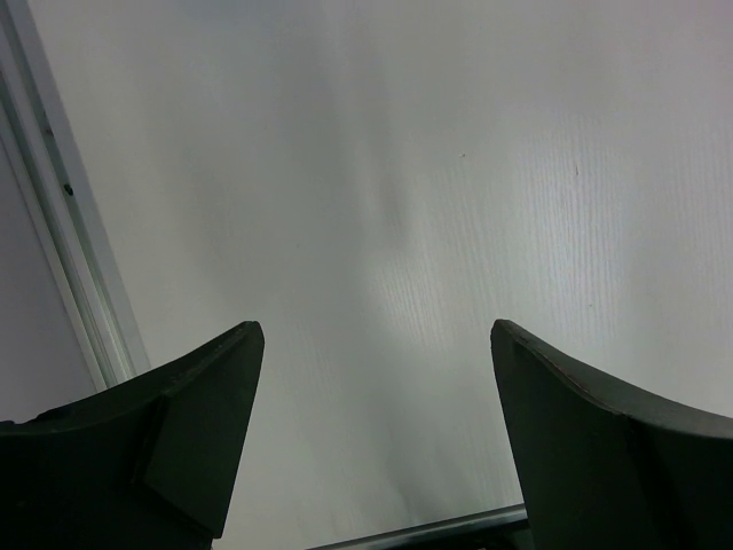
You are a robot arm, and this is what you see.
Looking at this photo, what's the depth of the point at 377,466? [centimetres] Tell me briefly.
The depth of the point at 377,466 is 37.3 centimetres.

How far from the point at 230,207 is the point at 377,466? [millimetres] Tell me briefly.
The point at 377,466 and the point at 230,207 sit about 240 millimetres from each other.

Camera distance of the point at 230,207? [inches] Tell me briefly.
The point at 230,207 sits 12.8 inches from the camera.

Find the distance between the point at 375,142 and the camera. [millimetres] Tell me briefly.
From where the picture was taken, the point at 375,142 is about 319 millimetres away.

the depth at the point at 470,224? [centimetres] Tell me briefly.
The point at 470,224 lies at roughly 33.4 centimetres from the camera.

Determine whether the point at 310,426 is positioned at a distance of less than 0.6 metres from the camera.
Yes

